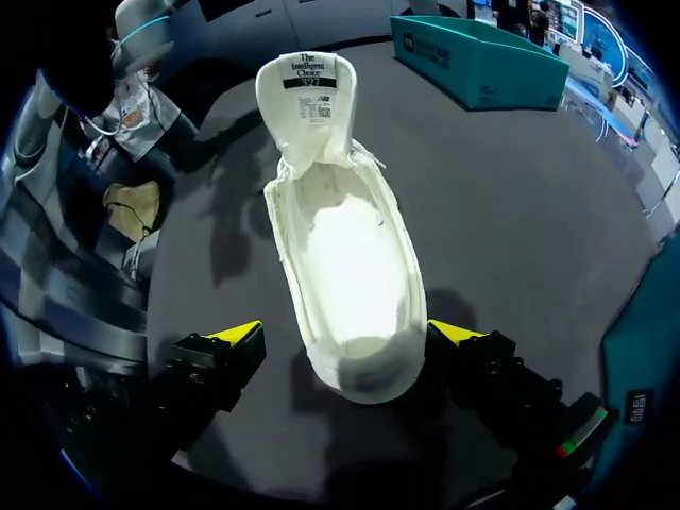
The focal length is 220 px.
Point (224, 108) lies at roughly 53.1 cm from the camera.
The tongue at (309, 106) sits 13.2 cm from the camera.
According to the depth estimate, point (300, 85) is 11.7 cm from the camera.
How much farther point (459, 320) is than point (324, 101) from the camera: 4.7 cm.
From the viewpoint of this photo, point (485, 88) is 25.7 cm away.
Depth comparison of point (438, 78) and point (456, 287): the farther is point (438, 78).
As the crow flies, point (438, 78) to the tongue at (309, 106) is 39.2 cm.
